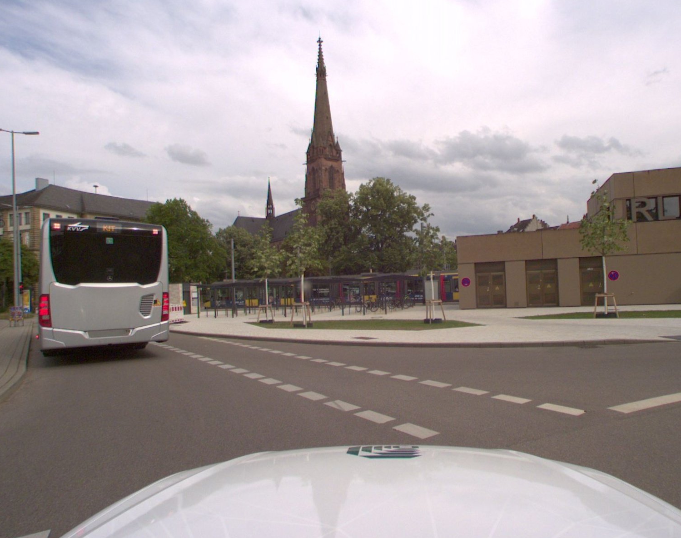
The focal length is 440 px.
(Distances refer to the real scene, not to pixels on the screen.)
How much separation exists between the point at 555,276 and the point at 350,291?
18199 millimetres

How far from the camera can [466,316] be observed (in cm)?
2285

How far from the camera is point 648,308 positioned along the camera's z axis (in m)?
21.0

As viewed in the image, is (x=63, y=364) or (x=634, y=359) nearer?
(x=634, y=359)

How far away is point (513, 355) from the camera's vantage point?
29.3 ft

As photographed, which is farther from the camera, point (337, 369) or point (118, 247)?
point (118, 247)

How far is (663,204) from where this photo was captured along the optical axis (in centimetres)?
2305

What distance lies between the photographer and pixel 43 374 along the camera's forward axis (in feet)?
29.5

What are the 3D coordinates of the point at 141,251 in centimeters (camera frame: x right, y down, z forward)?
(-447, -37, 1043)

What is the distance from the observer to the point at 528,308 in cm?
2493

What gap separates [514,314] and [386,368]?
16492mm

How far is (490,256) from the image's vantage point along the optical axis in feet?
86.8

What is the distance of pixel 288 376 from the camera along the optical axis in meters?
7.65

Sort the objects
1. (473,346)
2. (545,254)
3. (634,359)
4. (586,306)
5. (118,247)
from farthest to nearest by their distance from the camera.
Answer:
(545,254), (586,306), (473,346), (118,247), (634,359)

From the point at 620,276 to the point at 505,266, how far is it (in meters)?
6.29

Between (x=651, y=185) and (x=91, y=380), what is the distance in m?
27.3

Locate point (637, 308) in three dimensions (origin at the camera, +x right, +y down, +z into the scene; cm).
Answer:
(1524, 201, 2132)

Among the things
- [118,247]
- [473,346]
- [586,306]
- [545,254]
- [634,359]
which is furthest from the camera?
[545,254]

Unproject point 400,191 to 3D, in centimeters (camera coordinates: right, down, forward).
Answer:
(1042, -1276, 7385)

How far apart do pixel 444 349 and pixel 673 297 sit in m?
19.9

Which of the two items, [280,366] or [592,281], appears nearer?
[280,366]

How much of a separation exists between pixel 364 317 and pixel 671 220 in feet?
59.5

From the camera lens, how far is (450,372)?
7240mm
